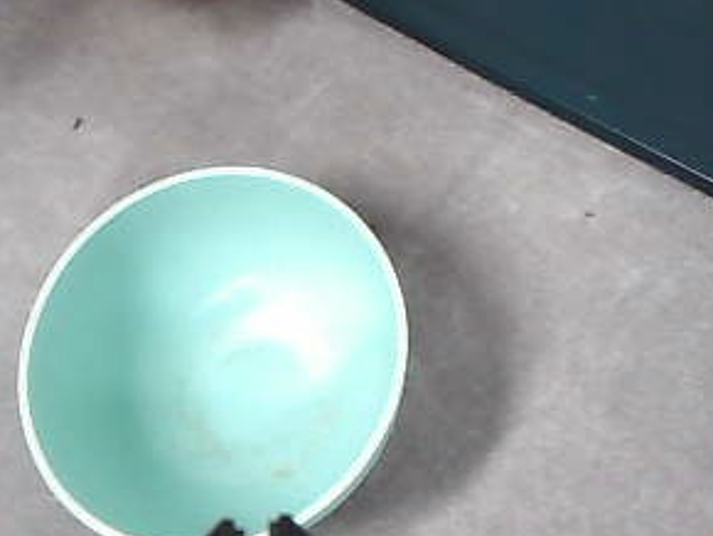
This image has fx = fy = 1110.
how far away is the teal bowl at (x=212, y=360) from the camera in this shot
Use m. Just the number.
0.379

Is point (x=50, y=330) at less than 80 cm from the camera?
Yep.

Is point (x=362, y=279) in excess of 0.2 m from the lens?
Yep.

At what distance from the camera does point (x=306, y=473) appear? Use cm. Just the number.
34.8

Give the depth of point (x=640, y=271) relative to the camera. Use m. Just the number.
0.362

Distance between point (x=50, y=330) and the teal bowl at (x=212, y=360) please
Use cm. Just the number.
6.2

